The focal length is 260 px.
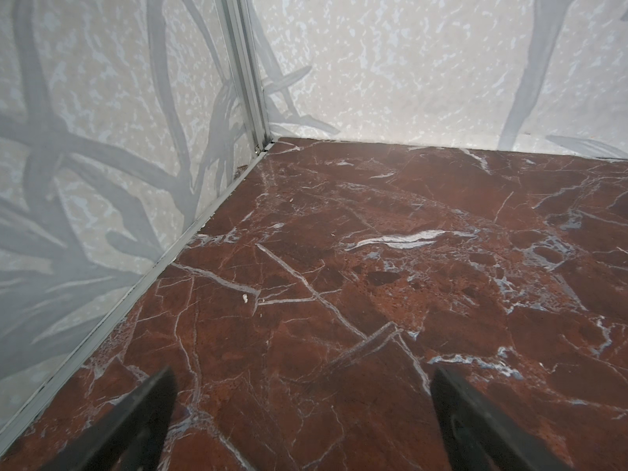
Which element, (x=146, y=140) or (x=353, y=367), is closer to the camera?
(x=353, y=367)

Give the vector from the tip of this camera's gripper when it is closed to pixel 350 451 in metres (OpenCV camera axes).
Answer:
(0.025, 0.065, 0.058)

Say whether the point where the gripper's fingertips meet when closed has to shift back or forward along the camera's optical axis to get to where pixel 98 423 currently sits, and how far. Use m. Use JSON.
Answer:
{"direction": "back", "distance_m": 0.029}

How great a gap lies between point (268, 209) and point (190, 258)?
10.0cm

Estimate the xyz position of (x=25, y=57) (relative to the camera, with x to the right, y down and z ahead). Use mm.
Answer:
(-227, -131, 196)

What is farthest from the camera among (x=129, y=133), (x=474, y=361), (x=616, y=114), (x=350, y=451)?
(x=616, y=114)

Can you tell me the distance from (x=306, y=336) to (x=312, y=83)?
0.368 meters

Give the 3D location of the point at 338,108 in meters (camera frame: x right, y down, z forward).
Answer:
(0.038, -0.193, 0.429)

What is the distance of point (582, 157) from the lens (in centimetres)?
33.0

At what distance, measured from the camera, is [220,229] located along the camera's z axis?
11.61 inches

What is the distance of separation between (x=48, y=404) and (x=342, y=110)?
0.456 metres

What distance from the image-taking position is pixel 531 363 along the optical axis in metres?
0.178

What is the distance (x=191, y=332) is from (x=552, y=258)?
30.8 cm

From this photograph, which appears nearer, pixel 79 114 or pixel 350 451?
pixel 350 451

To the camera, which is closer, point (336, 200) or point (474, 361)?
point (474, 361)

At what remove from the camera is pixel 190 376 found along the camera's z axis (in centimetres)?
18.7

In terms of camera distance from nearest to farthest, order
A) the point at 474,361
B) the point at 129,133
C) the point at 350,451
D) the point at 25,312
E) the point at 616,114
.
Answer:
the point at 350,451
the point at 474,361
the point at 25,312
the point at 129,133
the point at 616,114

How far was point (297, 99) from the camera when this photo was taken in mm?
441

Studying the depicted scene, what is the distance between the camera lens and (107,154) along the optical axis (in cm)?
26.4

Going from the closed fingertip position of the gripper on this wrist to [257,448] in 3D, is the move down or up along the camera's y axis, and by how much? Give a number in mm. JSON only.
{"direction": "down", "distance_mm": 68}

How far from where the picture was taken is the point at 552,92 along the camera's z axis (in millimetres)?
337

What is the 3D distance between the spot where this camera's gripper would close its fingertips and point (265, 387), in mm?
101

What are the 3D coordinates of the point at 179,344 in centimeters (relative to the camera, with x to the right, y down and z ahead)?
(-10.6, 8.1, 20.4)

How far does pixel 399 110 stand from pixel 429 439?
0.383m

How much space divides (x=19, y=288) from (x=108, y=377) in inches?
4.57

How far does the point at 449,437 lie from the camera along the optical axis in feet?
0.282

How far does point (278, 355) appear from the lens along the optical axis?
19.3cm
